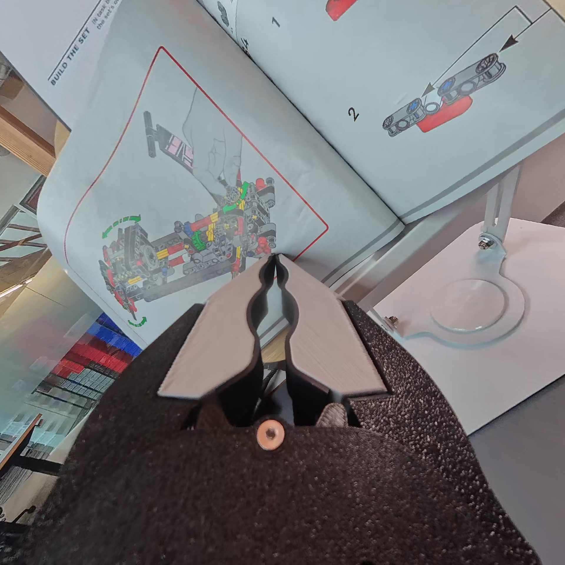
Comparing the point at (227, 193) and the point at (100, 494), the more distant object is the point at (227, 193).
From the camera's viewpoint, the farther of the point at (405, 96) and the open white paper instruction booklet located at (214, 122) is the open white paper instruction booklet located at (214, 122).
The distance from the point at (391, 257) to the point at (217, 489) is twelve centimetres.
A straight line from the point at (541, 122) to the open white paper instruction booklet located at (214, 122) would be fifteen centimetres long.
